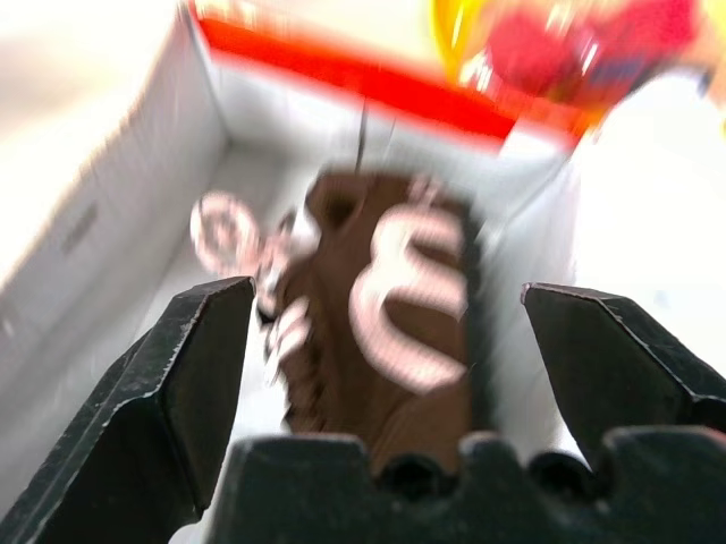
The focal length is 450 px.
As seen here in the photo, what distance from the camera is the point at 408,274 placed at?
0.179m

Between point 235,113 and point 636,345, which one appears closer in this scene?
point 636,345

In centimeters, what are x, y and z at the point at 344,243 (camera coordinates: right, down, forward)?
(-0.5, -1.1, 18.0)

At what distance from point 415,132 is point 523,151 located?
4.8 centimetres

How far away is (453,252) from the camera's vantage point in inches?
7.43

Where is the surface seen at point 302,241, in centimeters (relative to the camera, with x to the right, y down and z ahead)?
(-2.2, -1.2, 18.1)

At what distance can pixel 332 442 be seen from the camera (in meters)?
0.052

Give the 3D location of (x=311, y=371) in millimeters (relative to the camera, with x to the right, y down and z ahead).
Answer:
(-16, 35, 155)

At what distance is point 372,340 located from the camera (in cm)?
16.4

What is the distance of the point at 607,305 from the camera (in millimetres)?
75

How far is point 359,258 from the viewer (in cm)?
17.9

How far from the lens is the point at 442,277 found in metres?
0.182

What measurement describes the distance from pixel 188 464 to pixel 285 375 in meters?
0.091

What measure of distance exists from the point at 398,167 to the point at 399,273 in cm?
6.5

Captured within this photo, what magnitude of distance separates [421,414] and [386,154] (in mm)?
121

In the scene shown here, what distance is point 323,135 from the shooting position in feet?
0.699

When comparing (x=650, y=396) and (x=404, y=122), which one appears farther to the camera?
(x=404, y=122)

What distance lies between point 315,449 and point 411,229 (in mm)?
144

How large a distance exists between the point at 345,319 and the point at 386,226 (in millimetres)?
45

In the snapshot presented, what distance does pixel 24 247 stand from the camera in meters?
0.126

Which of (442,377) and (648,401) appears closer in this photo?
(648,401)
